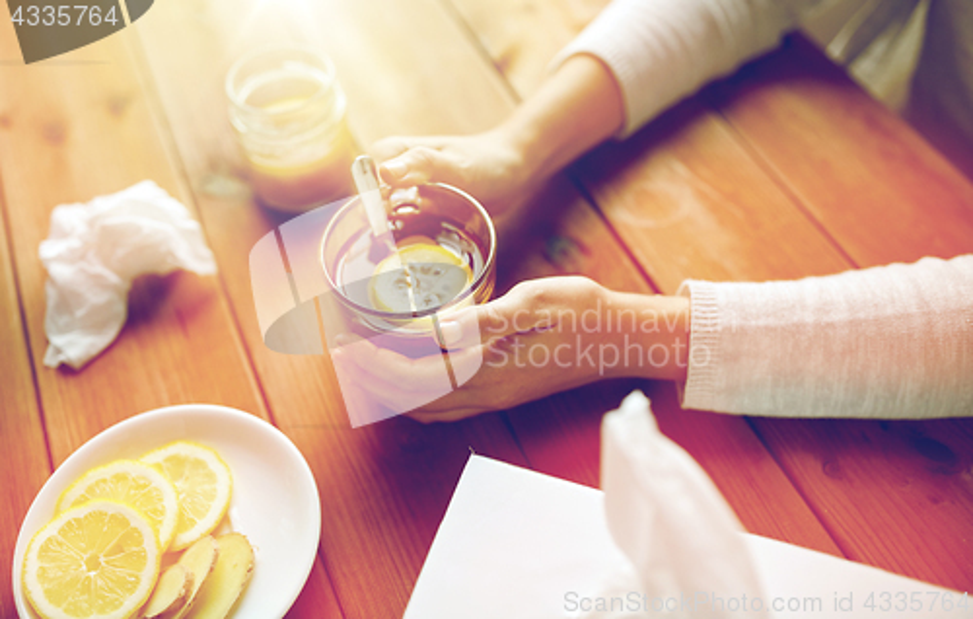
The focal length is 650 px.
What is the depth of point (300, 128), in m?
0.60
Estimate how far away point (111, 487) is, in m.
0.44
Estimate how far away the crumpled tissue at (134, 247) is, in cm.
56.8
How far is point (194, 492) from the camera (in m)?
0.45
